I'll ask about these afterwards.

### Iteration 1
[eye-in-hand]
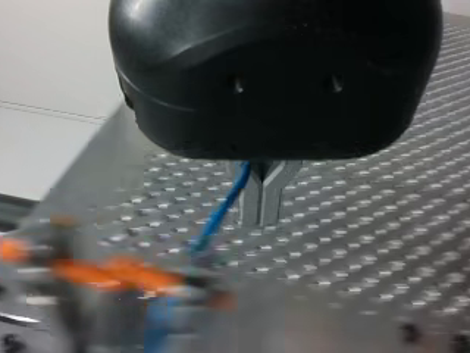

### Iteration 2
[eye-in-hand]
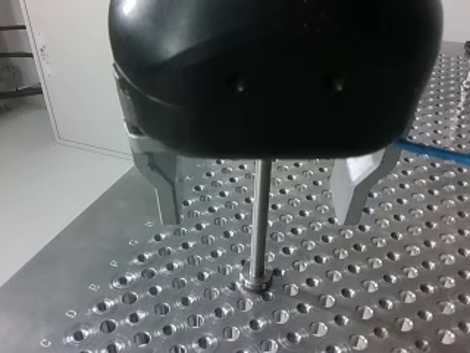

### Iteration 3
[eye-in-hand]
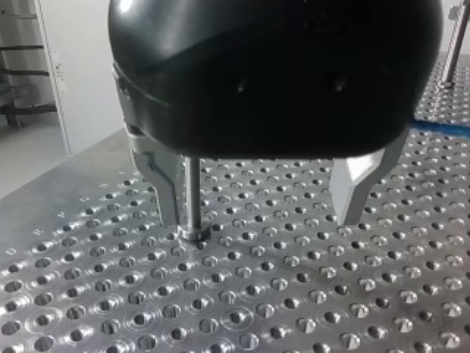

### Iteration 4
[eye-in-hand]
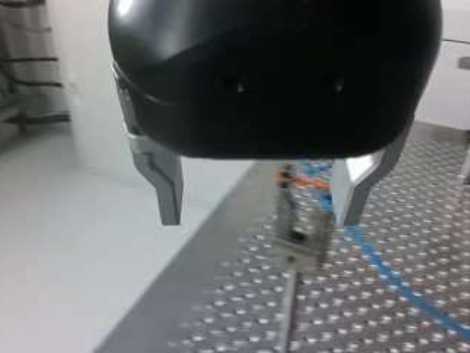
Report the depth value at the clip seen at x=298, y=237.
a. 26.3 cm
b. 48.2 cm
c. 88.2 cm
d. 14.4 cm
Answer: a. 26.3 cm
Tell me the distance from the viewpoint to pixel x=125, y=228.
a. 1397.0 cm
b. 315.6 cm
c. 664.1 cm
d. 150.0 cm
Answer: d. 150.0 cm
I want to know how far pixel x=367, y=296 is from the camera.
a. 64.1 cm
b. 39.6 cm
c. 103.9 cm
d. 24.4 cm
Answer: b. 39.6 cm
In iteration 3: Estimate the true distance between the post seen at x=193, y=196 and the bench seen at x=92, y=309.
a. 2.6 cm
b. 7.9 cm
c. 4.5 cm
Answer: b. 7.9 cm
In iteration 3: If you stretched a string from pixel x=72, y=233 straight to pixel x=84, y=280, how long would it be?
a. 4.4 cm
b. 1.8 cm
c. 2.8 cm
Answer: a. 4.4 cm
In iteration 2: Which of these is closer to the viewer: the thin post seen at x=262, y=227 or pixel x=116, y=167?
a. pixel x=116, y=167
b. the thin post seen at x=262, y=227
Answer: b. the thin post seen at x=262, y=227
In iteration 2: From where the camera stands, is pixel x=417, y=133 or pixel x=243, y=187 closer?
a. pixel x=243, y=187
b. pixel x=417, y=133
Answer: a. pixel x=243, y=187
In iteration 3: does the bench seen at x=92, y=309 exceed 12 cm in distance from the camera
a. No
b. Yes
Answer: b. Yes
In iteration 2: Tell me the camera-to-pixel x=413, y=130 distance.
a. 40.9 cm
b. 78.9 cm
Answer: a. 40.9 cm
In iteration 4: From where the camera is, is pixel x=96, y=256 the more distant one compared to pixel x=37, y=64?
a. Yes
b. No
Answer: b. No
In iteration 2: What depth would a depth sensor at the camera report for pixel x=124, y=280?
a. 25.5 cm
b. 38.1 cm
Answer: a. 25.5 cm
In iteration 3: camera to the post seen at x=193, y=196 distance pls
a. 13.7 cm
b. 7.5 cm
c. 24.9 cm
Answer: c. 24.9 cm
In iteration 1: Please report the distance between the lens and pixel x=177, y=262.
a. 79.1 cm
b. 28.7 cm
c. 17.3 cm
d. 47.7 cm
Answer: b. 28.7 cm
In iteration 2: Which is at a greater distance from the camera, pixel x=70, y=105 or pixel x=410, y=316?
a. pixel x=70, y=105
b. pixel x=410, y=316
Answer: a. pixel x=70, y=105
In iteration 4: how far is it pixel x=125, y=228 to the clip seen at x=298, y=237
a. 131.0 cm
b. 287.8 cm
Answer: a. 131.0 cm
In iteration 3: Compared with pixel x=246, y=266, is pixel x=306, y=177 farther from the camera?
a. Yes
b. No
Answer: a. Yes
